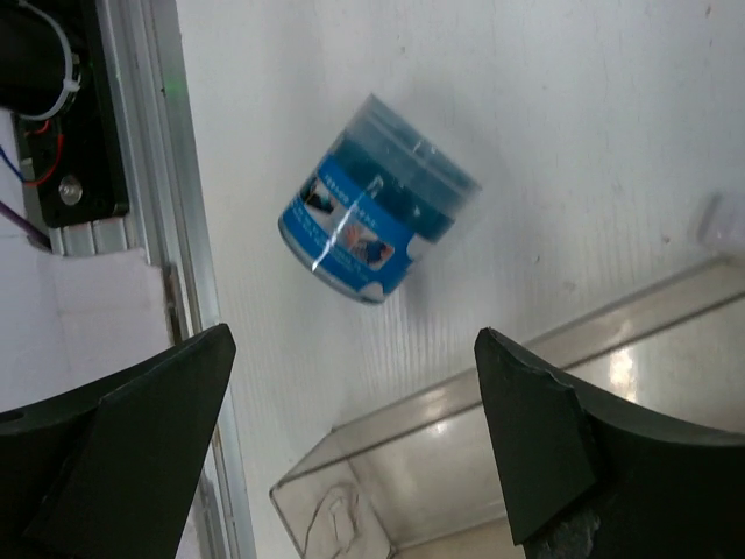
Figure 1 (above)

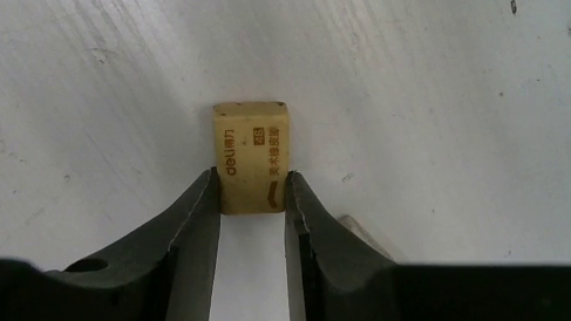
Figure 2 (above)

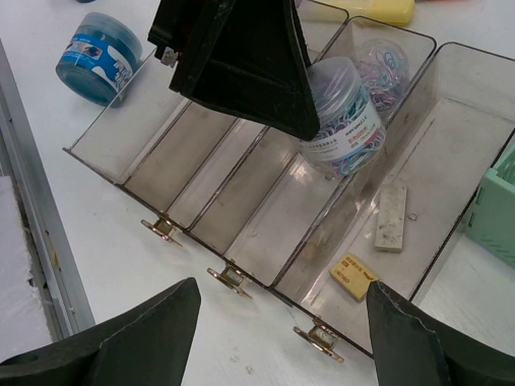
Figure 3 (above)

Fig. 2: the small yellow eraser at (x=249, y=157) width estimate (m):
0.022
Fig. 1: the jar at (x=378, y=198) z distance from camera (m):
0.176
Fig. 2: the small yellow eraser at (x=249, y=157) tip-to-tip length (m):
0.036
